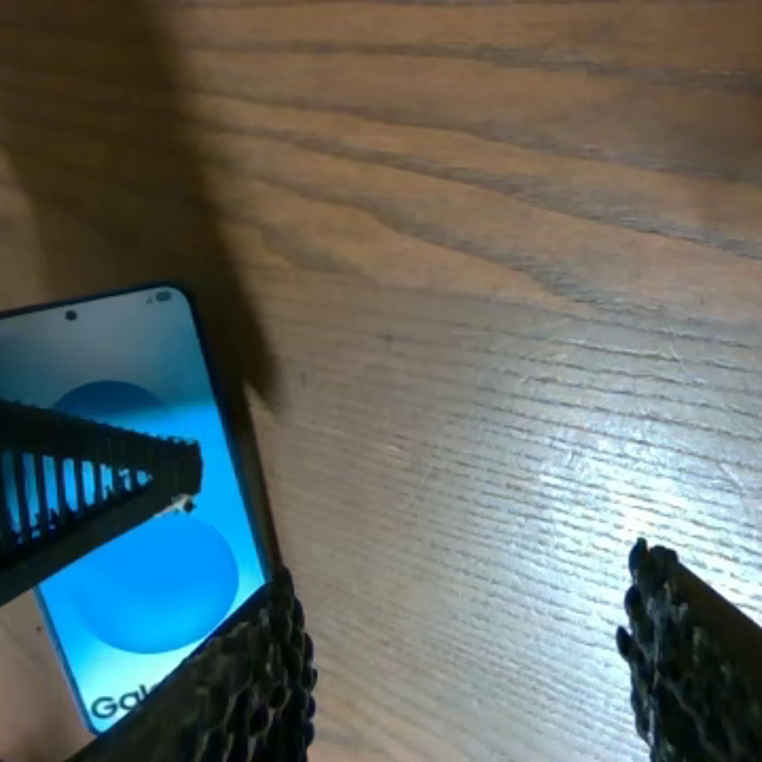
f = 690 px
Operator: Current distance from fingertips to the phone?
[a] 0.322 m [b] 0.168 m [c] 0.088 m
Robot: [b] 0.168 m
